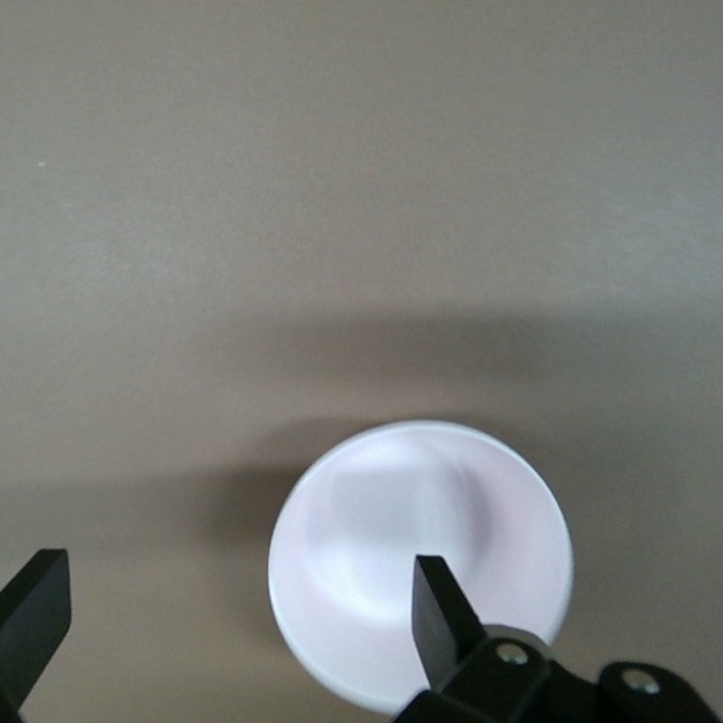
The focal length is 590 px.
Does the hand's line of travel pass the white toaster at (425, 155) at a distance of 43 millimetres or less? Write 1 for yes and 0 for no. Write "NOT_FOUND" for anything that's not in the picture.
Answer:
NOT_FOUND
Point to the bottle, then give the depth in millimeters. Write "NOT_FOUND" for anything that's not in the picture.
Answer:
NOT_FOUND
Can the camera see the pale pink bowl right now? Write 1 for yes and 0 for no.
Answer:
1
